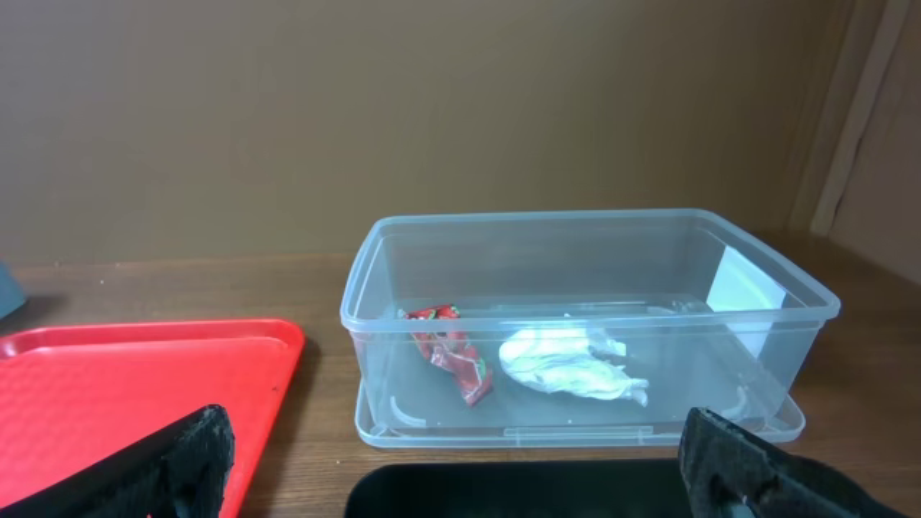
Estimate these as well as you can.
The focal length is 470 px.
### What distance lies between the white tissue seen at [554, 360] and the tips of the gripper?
Close to 22.3 cm.

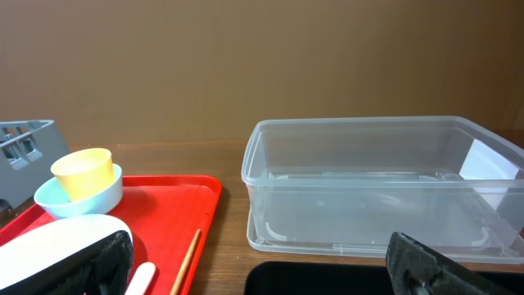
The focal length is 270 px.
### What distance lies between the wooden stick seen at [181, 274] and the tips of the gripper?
Close to 24.7 cm.

